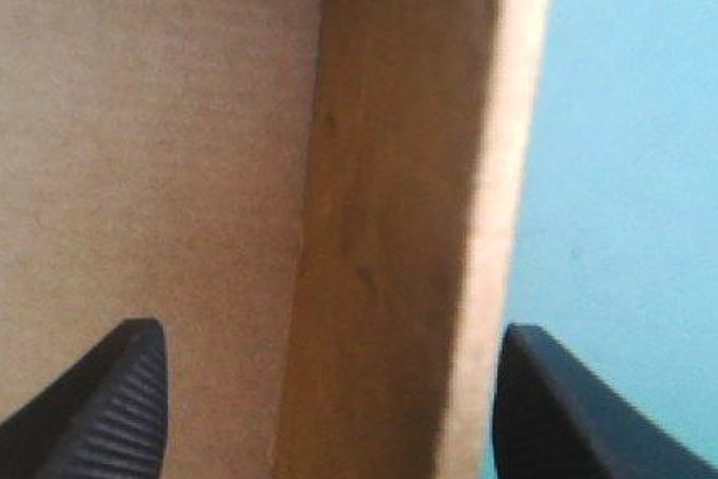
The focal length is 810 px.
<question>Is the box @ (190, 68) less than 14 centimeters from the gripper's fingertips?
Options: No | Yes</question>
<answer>Yes</answer>
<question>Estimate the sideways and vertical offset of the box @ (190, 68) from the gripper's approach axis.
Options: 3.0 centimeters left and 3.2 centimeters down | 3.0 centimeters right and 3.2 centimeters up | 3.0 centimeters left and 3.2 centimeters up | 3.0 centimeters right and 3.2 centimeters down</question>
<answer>3.0 centimeters left and 3.2 centimeters up</answer>
